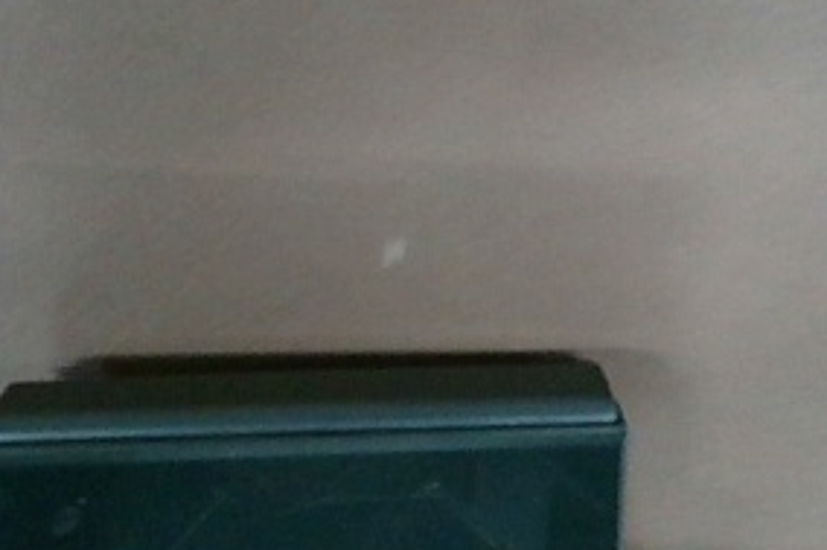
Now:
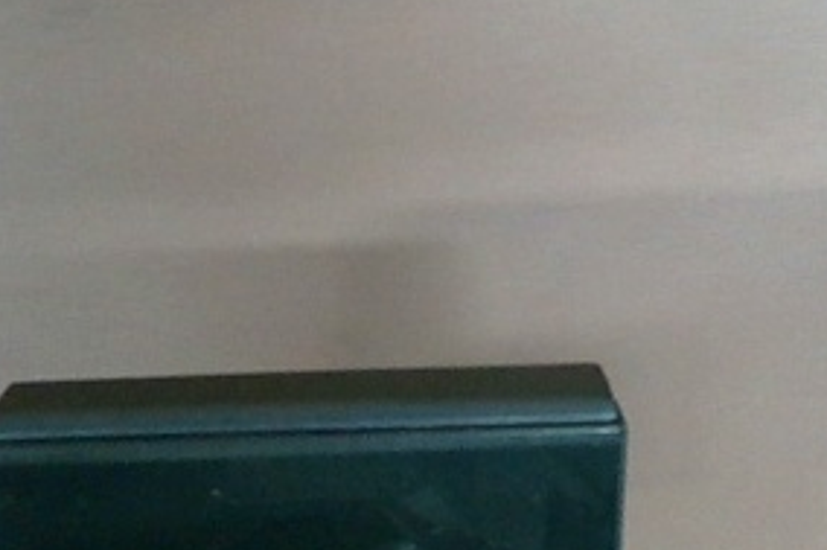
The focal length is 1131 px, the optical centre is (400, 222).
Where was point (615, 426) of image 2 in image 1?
moved
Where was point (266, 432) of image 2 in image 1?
moved
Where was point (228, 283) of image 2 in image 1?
out of view
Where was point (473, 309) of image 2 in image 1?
out of view
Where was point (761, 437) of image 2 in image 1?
out of view
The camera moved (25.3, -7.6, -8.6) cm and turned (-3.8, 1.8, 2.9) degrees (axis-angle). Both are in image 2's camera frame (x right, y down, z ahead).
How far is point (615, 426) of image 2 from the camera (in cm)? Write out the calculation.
Match in image 1: it moved, so can't triangulate
Depth by eye ~ 12.1 cm
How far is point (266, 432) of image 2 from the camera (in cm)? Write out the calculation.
Match in image 1: it moved, so can't triangulate
Depth by eye ~ 12.0 cm
